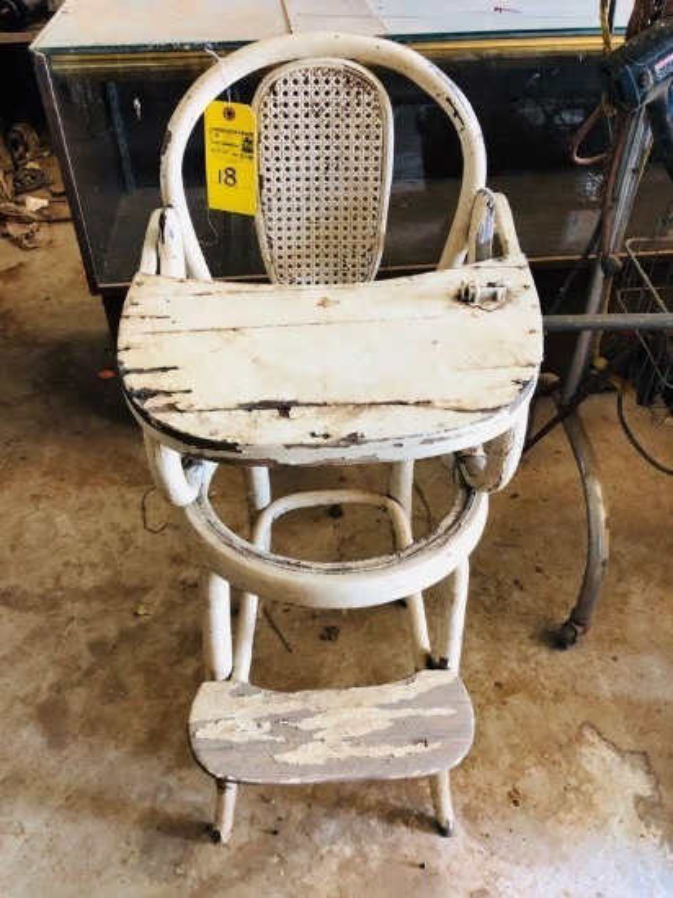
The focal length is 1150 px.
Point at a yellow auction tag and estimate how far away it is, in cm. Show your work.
Position in the image: (231, 157)
Endpoints: (227, 103), (234, 211)
Span in pixels = √((234 − 227)² + (211 − 103)²) = 108 px
Real span ≈ 12.9 cm
Depth = focal length × real span / span in pixels = 1150 × 12.9 / 108 = 137.4 cm
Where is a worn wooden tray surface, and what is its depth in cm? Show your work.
Position in the image: (325, 358)
Endpoints: (123, 368), (541, 348)
Span in pixels = √((541 − 123)² + (368 − 348)²) = 418 px
Real span ≈ 40.9 cm
Depth = focal length × real span / span in pixels = 1150 × 40.9 / 418 = 112.5 cm
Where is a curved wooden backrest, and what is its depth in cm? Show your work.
Position in the image: (307, 53)
Endpoints: (170, 121), (474, 118)
Span in pixels = √((474 − 170)² + (121 − 118)²) = 304 px
Real span ≈ 34.6 cm
Depth = focal length × real span / span in pixels = 1150 × 34.6 / 304 = 130.9 cm
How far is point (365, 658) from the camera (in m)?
1.628
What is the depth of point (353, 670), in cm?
161.3
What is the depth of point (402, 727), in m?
1.289
